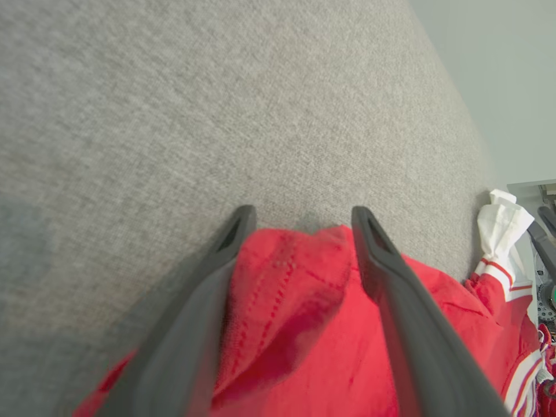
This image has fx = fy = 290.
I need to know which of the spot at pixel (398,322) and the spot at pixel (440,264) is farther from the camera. The spot at pixel (440,264)
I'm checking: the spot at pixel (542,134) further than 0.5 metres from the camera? Yes
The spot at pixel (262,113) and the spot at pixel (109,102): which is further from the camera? The spot at pixel (262,113)
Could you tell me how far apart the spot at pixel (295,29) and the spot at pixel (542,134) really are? About 0.775 metres
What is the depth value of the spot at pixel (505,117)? About 0.589 metres
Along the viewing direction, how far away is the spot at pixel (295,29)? About 0.112 metres
